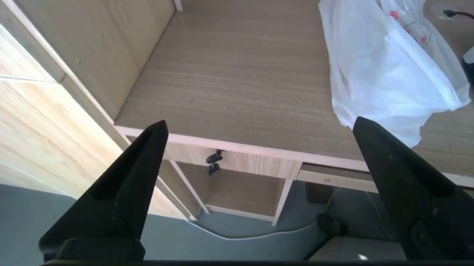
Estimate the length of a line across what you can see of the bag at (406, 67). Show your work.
Actual size ≈ 19.4 cm
Opposite edges: (330, 78), (459, 60)
Size in the image = √((459 − 330)² + (78 − 60)²) = 130 px
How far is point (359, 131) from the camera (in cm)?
11.8
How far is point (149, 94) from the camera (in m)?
0.427
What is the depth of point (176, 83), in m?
0.438
